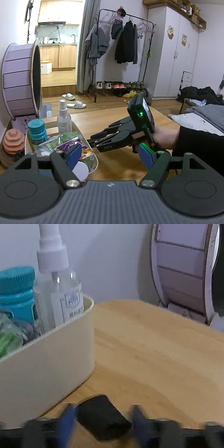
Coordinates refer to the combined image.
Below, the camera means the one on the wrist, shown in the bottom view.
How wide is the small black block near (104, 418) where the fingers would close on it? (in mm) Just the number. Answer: 26
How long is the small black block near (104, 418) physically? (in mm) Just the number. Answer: 38
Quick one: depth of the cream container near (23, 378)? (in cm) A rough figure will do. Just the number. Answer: 14
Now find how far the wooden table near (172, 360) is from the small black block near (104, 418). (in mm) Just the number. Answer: 114
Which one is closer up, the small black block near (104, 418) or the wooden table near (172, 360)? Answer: small black block
